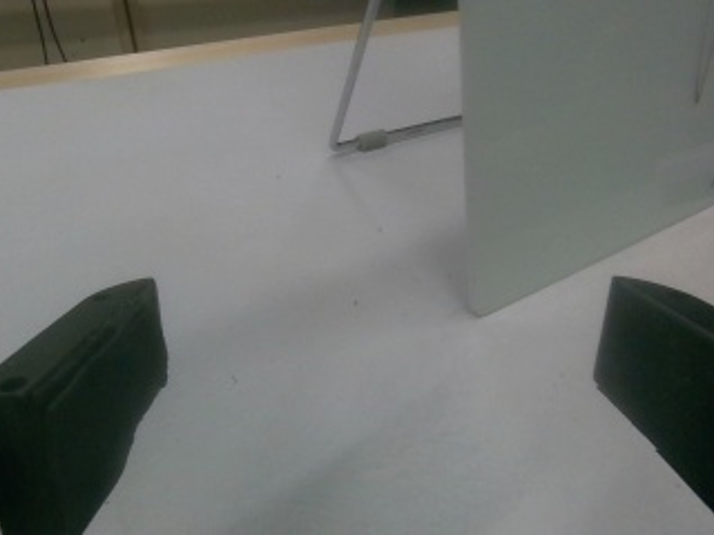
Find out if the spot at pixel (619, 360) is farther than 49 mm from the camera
Yes
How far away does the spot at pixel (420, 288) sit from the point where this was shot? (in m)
About 0.22 m
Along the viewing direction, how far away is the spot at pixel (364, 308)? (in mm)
About 206 mm
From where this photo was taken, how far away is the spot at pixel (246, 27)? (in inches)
About 60 in
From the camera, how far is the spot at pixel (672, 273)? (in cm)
About 24 cm
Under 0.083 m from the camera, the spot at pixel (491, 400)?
No
